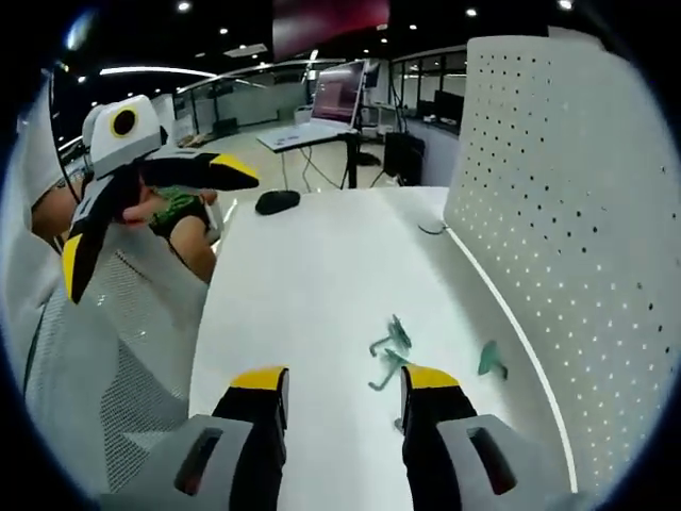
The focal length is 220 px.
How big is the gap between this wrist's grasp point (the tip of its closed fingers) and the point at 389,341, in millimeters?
125

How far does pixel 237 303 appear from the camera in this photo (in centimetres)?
27.8

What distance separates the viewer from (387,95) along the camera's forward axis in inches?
176.64

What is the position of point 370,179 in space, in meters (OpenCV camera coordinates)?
(0.323, -1.021, 2.596)

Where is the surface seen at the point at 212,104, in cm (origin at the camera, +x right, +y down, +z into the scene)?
(-369.8, -443.8, 430.7)

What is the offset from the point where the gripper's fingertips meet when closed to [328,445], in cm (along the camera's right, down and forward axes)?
(-2.6, 11.2, 2.8)

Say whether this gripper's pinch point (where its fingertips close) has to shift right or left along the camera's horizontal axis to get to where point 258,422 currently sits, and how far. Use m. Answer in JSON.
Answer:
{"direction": "left", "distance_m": 0.041}

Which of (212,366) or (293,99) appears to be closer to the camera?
(212,366)

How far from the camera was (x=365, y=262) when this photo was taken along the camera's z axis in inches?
13.30

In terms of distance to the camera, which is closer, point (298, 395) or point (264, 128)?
point (298, 395)

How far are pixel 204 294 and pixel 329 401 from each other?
0.775 feet

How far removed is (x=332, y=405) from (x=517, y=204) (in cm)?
31.7

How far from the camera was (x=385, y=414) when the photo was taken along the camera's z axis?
0.18m

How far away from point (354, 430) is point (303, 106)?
461.2cm

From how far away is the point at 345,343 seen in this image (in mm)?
240

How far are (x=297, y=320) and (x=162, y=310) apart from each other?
18.4 centimetres

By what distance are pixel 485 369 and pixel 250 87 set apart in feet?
22.44

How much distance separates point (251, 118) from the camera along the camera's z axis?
4824mm

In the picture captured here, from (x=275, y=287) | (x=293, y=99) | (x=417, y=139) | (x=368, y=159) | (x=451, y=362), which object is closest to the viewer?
(x=451, y=362)

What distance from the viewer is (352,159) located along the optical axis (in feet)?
2.59

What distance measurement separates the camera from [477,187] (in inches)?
11.56

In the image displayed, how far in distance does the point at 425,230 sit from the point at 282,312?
291 millimetres

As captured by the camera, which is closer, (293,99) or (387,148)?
(387,148)

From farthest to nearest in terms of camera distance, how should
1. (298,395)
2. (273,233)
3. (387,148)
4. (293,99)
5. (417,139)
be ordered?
(293,99), (387,148), (417,139), (273,233), (298,395)

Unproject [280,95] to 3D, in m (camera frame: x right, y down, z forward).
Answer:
(-1.671, -4.391, 4.500)

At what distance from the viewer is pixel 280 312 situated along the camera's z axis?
271 millimetres

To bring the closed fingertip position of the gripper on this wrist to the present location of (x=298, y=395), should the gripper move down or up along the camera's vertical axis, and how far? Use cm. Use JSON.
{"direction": "down", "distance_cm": 7.7}
